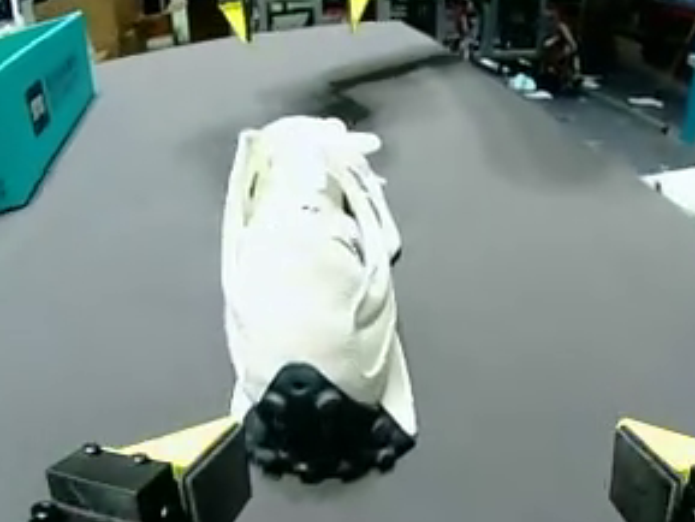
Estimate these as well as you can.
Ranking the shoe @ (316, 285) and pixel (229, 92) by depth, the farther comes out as pixel (229, 92).
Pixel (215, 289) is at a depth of 34.4 cm.
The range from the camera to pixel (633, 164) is 205.0 cm.
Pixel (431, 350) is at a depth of 28.7 cm.
